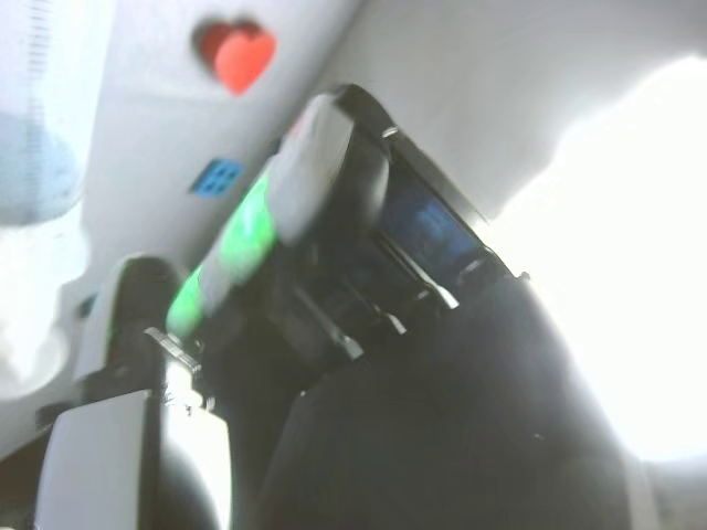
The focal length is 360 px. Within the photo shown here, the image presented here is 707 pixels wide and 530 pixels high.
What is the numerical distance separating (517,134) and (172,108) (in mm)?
351

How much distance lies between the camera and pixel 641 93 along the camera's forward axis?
37.2 centimetres

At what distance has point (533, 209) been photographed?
0.448 meters

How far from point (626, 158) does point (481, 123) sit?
16.7cm

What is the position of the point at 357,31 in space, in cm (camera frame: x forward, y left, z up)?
(38.8, 1.8, 26.5)

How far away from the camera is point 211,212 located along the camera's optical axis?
0.424 meters

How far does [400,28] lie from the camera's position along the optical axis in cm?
38.5

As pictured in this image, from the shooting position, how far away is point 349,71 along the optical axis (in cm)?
40.3

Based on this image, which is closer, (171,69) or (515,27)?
(171,69)

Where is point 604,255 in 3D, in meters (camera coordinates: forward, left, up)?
(0.453, -0.292, 0.024)

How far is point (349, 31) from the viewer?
0.384m

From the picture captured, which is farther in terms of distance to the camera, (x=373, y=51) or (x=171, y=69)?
(x=373, y=51)

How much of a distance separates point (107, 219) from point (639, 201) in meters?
0.543

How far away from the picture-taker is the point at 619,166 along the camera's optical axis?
40.5cm

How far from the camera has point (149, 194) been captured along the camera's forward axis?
310 millimetres

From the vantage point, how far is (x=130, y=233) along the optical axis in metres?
0.331

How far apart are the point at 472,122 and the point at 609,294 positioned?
29.3cm

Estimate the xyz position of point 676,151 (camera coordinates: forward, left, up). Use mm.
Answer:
(383, -329, 134)

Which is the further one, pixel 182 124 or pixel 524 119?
pixel 524 119

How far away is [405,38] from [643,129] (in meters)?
0.277

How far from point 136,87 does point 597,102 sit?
1.408 feet
